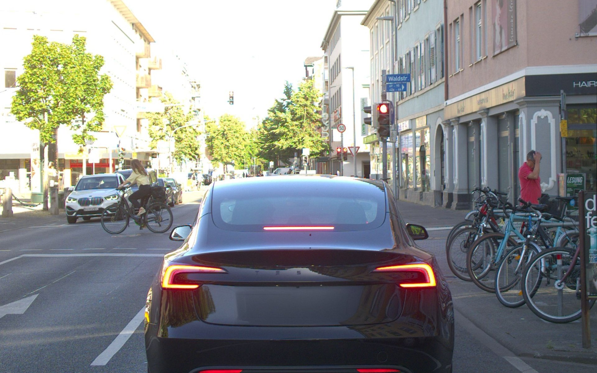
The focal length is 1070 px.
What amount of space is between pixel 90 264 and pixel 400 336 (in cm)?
1221

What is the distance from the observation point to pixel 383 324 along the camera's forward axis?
18.5 ft

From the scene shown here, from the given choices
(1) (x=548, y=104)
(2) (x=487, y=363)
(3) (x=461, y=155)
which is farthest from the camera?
(3) (x=461, y=155)

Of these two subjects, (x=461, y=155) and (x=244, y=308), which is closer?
(x=244, y=308)

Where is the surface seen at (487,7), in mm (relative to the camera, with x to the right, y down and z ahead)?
(6147, -5605, 34230)

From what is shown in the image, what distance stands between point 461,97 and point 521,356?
1209 inches

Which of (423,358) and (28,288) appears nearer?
(423,358)

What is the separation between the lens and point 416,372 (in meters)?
5.74

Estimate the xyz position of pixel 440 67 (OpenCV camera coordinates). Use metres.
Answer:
(5.83, -4.62, 43.16)

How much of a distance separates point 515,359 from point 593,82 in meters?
19.3

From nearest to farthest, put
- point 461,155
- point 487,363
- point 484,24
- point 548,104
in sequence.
point 487,363, point 548,104, point 484,24, point 461,155

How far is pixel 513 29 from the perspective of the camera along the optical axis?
97.5 ft

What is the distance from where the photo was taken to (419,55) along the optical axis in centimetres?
4936

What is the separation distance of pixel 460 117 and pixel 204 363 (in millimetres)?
32545

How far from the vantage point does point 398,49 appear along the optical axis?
58851 millimetres

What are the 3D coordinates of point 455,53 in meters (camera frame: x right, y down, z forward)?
(5.96, -4.82, 40.04)

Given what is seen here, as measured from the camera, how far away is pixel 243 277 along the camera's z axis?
19.2 feet

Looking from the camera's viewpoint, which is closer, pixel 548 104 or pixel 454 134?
pixel 548 104

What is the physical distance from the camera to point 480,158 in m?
37.2

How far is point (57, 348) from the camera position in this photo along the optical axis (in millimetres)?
9050

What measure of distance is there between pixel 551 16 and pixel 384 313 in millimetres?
22824

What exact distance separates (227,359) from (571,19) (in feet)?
75.5

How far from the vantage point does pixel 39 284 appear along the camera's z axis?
47.2ft
